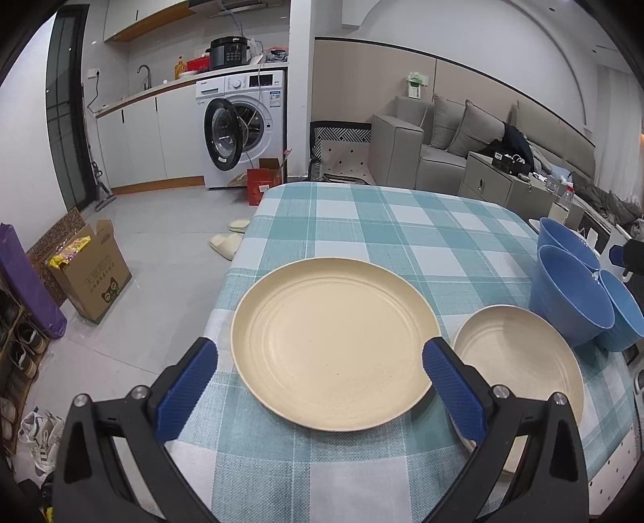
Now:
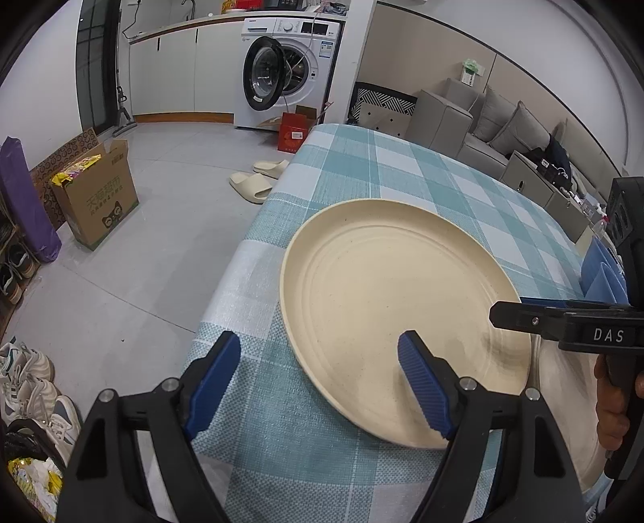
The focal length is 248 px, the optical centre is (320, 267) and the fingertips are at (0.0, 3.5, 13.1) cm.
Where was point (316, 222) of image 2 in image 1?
[255, 290]
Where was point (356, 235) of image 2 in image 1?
[290, 292]
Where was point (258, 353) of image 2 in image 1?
[227, 382]
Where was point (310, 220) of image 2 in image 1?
[250, 289]
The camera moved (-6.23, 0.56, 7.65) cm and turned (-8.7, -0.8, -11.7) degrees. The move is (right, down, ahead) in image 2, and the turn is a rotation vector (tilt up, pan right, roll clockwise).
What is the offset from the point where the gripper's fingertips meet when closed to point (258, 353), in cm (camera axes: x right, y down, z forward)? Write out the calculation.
Match in image 1: (227, 382)
Lens distortion: too large to triangulate
Depth ≈ 13.2 cm
Right of the camera ≈ -3.5 cm
Down from the camera ≈ 4.9 cm
From the fingertips = (right, down, depth) − fingertips = (-3.5, 4.9, 13.2) − (0.0, 3.5, 13.1) = (-3.5, 1.4, 0.1) cm
Would closing now pinch that exact spot? maybe
